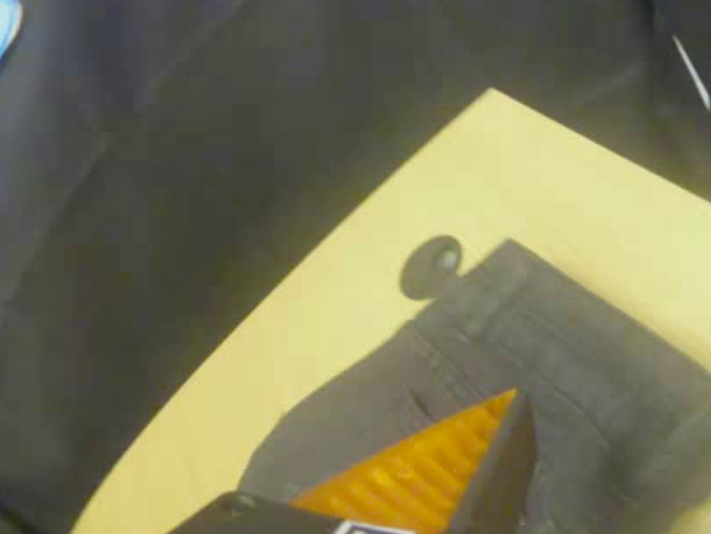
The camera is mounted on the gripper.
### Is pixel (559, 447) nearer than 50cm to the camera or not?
Yes

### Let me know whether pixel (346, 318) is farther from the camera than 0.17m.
Yes

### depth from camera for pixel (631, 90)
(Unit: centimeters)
~60.4cm

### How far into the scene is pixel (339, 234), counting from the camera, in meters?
~0.494m

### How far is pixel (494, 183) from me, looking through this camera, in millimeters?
~386mm

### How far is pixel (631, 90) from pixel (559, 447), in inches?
~22.7in

